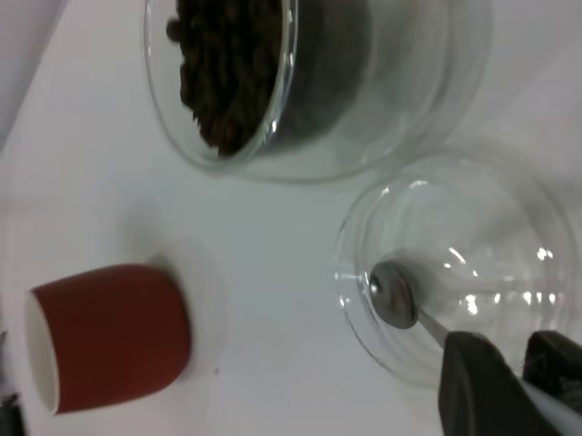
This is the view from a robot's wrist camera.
Input: how wide is the red cup, more than 2 inches?
Output: yes
Input: Need depth of the red cup from the camera.
Output: ~13.1 inches
